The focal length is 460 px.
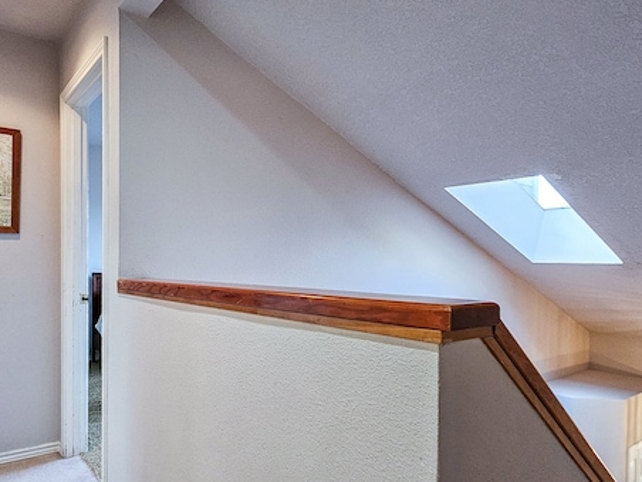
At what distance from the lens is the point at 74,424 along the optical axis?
2305 mm

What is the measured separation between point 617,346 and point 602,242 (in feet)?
5.26

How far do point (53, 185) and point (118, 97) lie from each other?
1.02 meters

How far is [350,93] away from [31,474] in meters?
2.38

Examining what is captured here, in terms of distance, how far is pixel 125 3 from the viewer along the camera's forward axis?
1.66 m

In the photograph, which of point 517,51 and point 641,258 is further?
point 641,258

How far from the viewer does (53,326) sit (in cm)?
237

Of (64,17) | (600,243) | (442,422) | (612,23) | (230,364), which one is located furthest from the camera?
(600,243)

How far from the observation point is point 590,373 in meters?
3.76

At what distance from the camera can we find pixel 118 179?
64.9 inches

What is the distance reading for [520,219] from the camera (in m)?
2.90

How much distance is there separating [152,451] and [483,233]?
2.23 metres

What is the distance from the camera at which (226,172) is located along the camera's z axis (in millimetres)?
1986

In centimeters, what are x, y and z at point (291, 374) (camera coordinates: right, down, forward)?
(-6, 25, 85)

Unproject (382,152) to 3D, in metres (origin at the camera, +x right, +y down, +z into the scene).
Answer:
(0.31, -0.45, 2.46)

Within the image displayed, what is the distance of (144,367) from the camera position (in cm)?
143

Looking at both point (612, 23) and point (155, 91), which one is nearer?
point (612, 23)

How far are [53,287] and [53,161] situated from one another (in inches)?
27.1

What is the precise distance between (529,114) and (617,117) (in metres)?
0.27

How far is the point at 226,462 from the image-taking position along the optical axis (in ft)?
3.34

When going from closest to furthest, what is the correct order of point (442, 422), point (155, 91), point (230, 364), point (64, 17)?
1. point (442, 422)
2. point (230, 364)
3. point (155, 91)
4. point (64, 17)

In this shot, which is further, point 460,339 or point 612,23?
point 612,23

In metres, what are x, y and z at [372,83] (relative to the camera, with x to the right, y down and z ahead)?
(0.21, -0.66, 2.02)
